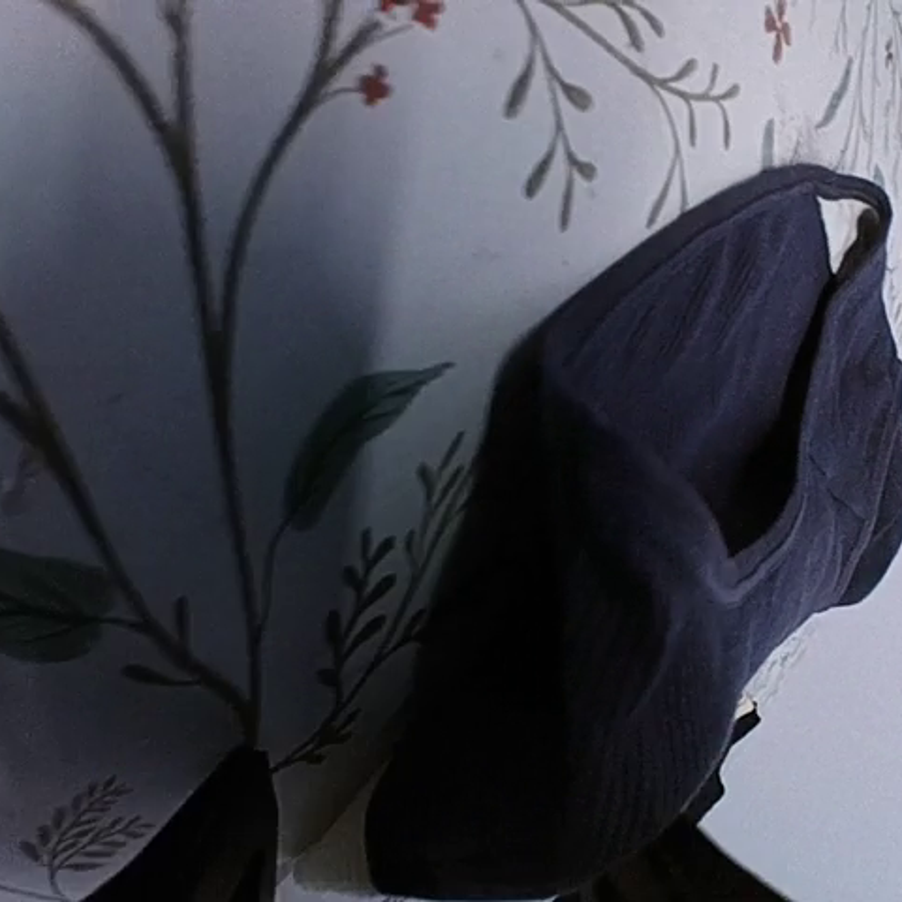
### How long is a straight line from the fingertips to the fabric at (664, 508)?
Distance is 57 mm.

